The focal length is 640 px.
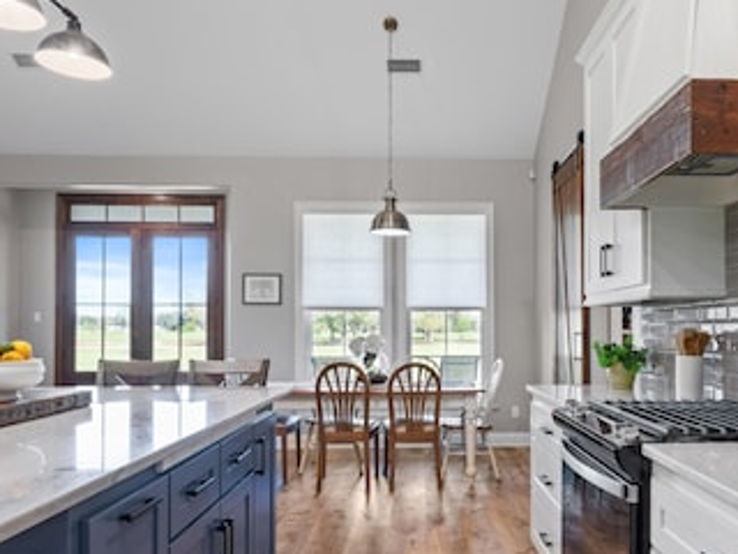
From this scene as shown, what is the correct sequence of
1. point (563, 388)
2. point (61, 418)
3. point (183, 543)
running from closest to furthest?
point (183, 543), point (61, 418), point (563, 388)

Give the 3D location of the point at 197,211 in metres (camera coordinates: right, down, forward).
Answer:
(-1.82, -0.69, 7.29)

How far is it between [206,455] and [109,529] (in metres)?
0.62

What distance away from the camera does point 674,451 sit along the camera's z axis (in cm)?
141

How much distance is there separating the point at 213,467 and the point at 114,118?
16.5 feet

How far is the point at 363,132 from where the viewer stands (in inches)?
241

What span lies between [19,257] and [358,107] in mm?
4381

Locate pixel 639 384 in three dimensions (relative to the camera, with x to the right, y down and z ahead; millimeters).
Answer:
(1294, 513, 2888)

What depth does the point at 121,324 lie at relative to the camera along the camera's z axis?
7345 millimetres

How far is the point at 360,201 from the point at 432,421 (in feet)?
8.54

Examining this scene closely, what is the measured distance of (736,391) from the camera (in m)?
2.18

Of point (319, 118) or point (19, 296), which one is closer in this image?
point (319, 118)

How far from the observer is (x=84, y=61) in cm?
273

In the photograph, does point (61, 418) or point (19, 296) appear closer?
point (61, 418)

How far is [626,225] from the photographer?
2.51 metres

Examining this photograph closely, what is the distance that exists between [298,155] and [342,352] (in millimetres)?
1969

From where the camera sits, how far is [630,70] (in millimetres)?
2140

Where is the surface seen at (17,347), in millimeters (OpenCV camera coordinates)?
(-1073, 227, 2108)

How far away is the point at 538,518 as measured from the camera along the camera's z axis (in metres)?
2.80

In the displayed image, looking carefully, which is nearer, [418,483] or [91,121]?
[418,483]

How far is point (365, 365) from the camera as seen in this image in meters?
4.95

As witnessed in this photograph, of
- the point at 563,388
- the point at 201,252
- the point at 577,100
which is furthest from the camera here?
the point at 201,252

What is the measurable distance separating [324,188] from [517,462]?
320 cm
